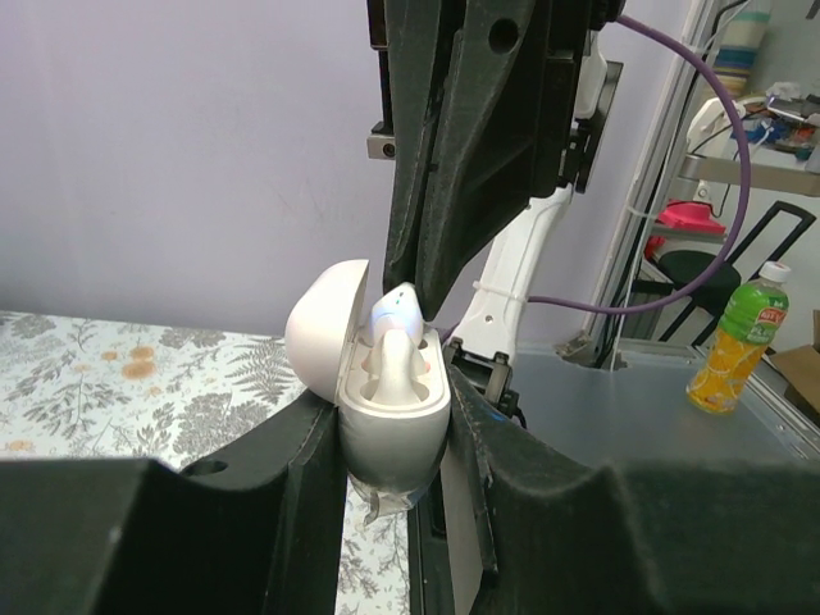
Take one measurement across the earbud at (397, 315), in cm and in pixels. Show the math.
Physical span ≈ 1.3 cm
Opposite edges: (370, 315), (420, 315)
Span in pixels = 420 - 370 = 50 px
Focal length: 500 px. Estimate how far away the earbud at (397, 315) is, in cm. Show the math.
Distance from the camera = focal length * physical span / span in pixels = 500 * 1.3 / 50 = 13.0 cm
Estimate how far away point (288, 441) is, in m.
0.086
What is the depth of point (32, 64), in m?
0.618
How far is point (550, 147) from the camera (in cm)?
17.9
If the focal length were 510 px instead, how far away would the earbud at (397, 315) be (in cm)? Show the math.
Distance from the camera = focal length * physical span / span in pixels = 510 * 1.3 / 50 = 13.3 cm
